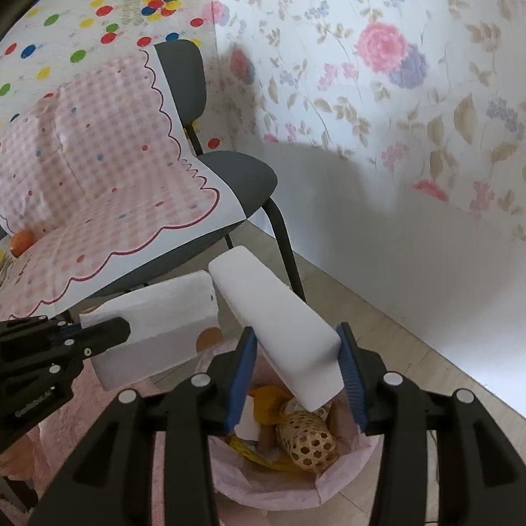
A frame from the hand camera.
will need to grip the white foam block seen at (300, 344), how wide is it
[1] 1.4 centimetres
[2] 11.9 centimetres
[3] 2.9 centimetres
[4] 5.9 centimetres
[3] 2.9 centimetres
